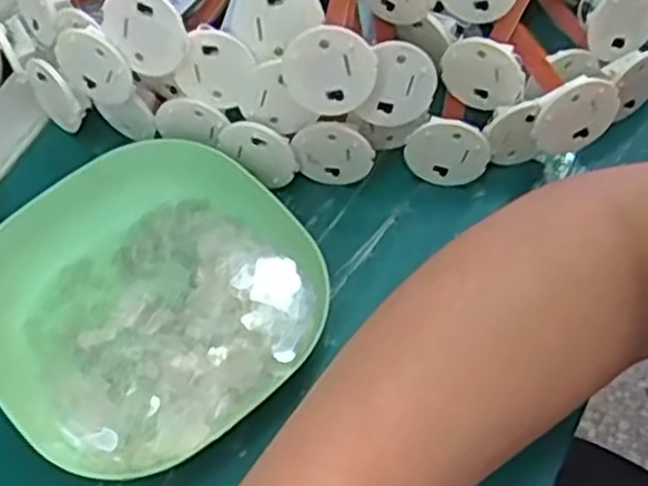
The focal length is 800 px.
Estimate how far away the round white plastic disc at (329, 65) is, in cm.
33.5
